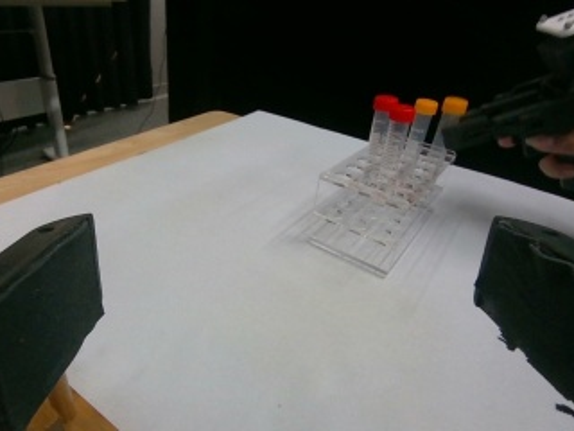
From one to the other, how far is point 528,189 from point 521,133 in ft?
0.710

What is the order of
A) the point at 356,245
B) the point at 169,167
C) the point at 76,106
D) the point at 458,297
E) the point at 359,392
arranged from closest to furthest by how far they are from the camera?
the point at 359,392 < the point at 458,297 < the point at 356,245 < the point at 169,167 < the point at 76,106

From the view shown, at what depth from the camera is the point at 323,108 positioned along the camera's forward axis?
1.210 meters

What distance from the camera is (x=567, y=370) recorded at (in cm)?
7.3

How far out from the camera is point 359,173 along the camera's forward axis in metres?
0.360

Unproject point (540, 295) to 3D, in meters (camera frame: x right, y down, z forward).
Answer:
(0.047, 0.015, 0.077)

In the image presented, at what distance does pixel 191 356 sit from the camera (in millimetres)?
249

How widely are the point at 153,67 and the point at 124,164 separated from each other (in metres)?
2.450

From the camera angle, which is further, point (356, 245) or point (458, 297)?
point (356, 245)

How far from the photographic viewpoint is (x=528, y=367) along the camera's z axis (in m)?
0.284

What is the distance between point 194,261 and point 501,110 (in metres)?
0.331

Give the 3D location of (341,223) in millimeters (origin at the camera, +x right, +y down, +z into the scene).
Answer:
(55, 8, 408)

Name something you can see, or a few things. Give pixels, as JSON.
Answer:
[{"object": "clear rack", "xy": [381, 216]}]

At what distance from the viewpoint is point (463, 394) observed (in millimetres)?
257

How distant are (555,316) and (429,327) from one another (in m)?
0.245

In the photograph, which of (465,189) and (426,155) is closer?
(426,155)

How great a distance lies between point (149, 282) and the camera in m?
0.301

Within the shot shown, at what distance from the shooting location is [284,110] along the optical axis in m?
1.326
